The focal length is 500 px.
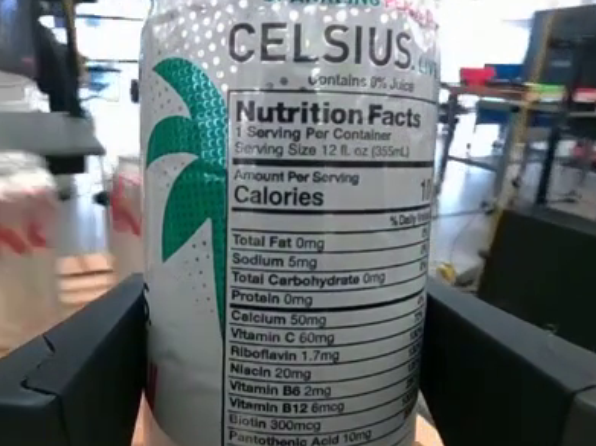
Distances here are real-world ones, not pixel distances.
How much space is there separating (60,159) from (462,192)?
3979 millimetres

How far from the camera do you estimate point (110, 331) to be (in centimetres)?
7.3

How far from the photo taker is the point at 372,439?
0.082 meters

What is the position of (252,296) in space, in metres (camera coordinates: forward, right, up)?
(0.074, -0.007, -0.011)

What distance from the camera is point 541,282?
2267 mm

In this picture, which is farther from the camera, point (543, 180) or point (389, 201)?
point (543, 180)

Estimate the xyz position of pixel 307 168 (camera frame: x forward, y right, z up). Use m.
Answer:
(0.072, 0.001, 0.008)

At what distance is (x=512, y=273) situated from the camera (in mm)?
2351

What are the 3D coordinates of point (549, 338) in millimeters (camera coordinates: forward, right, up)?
(77, 36, -17)

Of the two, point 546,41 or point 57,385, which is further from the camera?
point 546,41

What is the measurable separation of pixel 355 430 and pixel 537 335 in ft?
0.101

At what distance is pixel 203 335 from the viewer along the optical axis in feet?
0.251

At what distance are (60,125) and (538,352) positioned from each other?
1.402m

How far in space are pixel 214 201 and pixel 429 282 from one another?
1.92 inches

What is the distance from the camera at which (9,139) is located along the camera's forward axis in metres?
1.074

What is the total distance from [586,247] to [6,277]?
2.251 m

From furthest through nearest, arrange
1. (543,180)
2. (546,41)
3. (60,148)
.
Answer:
1. (543,180)
2. (546,41)
3. (60,148)

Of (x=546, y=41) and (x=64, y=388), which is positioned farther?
(x=546, y=41)

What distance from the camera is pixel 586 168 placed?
13.629ft

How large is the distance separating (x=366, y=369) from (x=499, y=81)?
405.4cm

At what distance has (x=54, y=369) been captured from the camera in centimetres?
6.1

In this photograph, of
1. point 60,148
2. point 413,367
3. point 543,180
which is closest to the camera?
point 413,367

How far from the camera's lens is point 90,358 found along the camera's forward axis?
6.6cm
